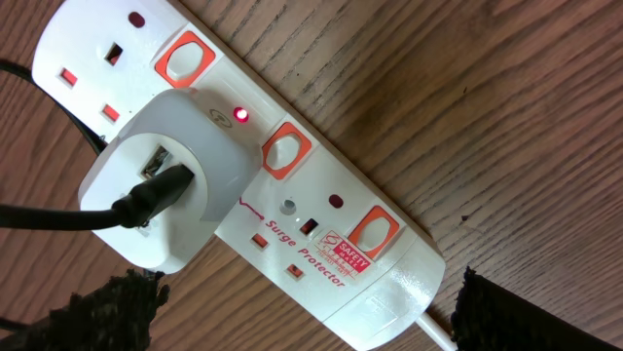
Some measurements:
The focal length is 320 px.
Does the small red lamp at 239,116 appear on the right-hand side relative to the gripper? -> No.
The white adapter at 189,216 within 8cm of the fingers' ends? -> Yes.
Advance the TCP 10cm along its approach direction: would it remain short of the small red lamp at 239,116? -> No.
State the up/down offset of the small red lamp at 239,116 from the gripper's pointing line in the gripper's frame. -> It's 4cm up.
